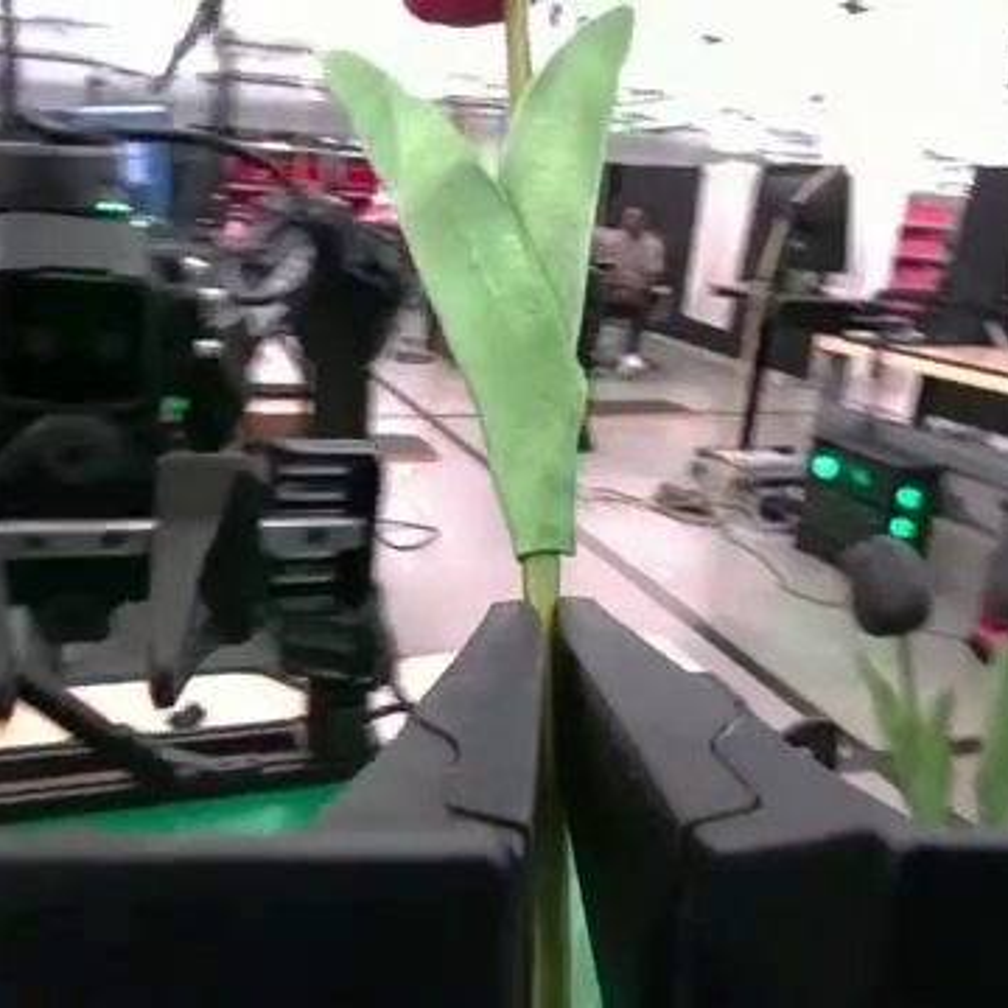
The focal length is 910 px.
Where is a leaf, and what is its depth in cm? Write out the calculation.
Position in the image: (550, 169)
Opposite edges: (504, 156), (600, 173)
Size in pixels = sqrt((600 - 504)^2 + (173 - 156)^2) = 97 px
Real size: about 1.4 cm
Depth = focal length * real size / size in pixels = 910 * 1.4 / 97 = 13.1 cm
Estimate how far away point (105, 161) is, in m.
0.29
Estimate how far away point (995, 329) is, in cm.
359.6
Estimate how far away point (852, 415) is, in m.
3.72
